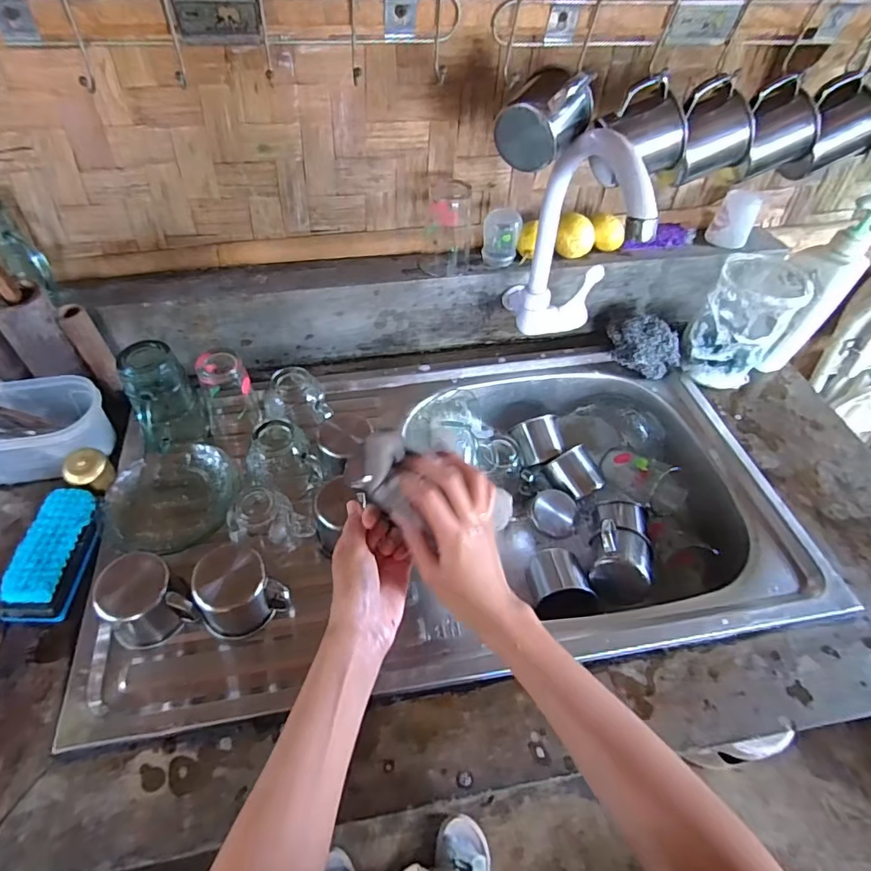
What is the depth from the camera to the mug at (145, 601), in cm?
47.5
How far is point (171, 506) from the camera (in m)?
0.553
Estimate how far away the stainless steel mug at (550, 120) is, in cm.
47.7
